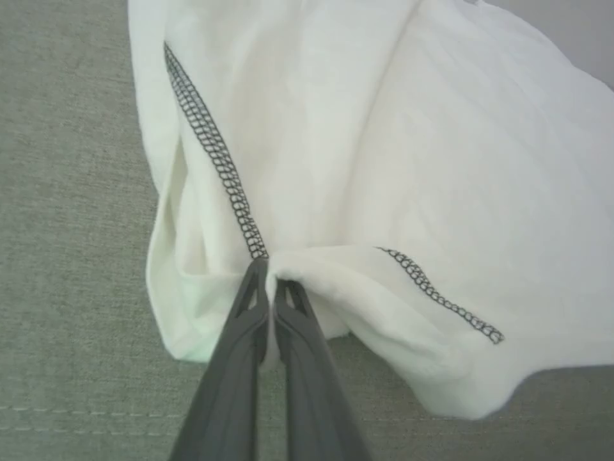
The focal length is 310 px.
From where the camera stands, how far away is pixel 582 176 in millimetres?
230

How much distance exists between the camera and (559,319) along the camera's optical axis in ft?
0.581

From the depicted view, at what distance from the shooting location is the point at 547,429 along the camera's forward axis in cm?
16.7

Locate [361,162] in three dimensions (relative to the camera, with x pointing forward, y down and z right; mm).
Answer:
(169, -36, 29)

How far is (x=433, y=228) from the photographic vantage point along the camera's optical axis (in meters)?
0.172

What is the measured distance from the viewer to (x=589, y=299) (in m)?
0.192

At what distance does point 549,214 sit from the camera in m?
0.207

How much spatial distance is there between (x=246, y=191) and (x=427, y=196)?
0.339 ft

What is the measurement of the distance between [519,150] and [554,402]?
0.503ft

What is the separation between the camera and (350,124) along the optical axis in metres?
0.168

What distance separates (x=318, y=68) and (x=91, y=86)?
0.118 metres

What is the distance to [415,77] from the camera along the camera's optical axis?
217mm

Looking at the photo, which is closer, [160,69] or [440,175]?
[160,69]

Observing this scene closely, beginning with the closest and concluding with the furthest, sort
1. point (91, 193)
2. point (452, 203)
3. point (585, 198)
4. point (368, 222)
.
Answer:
point (91, 193) → point (368, 222) → point (452, 203) → point (585, 198)

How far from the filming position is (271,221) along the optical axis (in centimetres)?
12.9

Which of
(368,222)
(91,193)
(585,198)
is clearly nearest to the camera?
(91,193)

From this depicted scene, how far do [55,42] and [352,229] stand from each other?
169 millimetres

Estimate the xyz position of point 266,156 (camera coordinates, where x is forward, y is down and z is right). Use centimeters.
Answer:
(14.1, -3.3, -1.9)

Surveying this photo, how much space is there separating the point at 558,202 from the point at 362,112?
14.7 cm

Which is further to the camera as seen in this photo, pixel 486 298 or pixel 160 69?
pixel 486 298

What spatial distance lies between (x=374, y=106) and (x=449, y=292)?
0.370 feet

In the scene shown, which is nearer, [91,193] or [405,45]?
[91,193]

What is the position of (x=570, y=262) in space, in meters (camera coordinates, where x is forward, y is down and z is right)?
(0.198, 0.019, 0.159)
